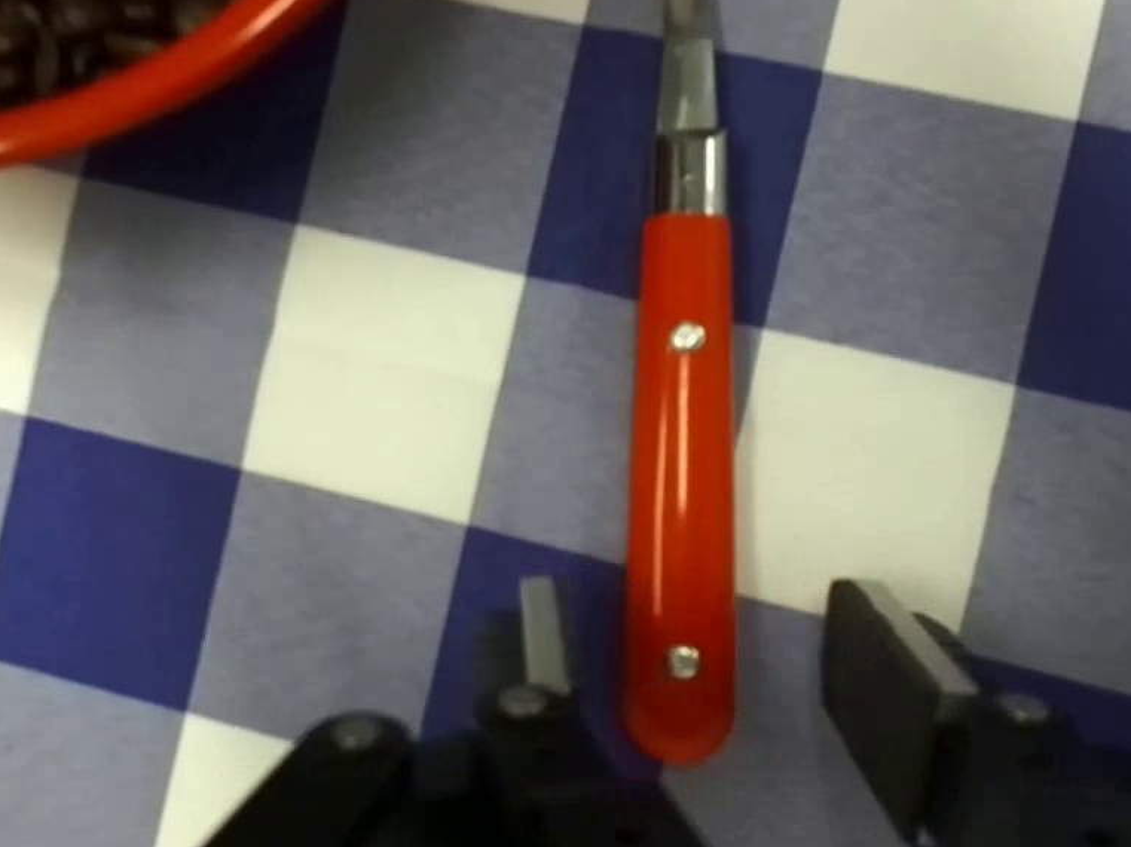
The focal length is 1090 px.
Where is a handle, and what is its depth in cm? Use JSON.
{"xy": [678, 621], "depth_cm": 16.8}
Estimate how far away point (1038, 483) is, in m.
0.173
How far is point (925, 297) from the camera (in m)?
0.175
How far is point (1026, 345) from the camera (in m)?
0.173
